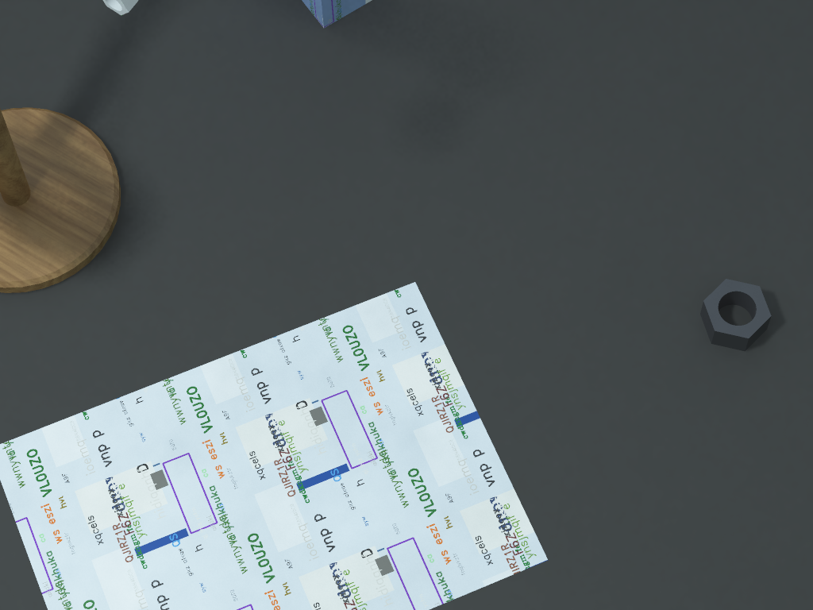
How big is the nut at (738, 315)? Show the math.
Real size ≈ 4.4 cm
Edge pixels: (702, 307), (769, 322)
Size in the image = sqrt((769 - 702)^2 + (322 - 307)^2) = 69 px
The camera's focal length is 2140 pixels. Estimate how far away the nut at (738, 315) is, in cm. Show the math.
Depth = focal length * real size / size in the image = 2140 * 4.4 / 69 = 136.5 cm
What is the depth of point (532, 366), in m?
1.385
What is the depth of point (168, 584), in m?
1.326
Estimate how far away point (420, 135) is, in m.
1.461
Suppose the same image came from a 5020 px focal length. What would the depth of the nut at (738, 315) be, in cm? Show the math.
Depth = focal length * real size / size in the image = 5020 * 4.4 / 69 = 320.1 cm
